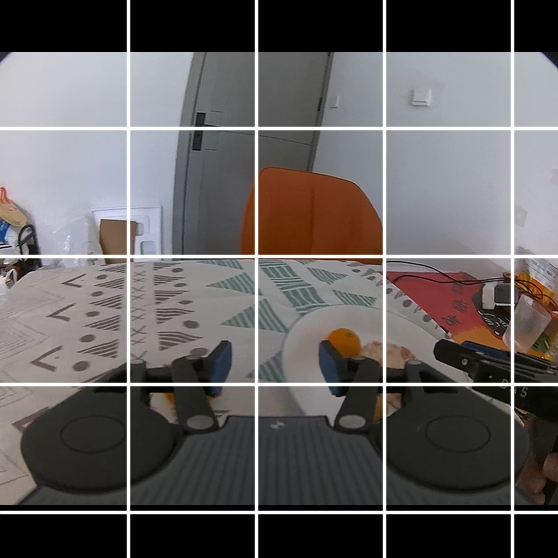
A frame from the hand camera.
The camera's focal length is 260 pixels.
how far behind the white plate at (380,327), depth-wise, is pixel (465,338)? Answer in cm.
6.3
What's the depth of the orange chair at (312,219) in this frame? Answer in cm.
76.2
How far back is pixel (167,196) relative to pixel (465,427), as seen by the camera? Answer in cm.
134.2
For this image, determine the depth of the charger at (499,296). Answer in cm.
44.6
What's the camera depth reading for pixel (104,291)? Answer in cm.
30.5
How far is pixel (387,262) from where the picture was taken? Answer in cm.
63.3
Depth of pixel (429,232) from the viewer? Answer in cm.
86.2
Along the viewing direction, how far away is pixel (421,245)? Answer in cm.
90.7
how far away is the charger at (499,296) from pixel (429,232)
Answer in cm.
47.8
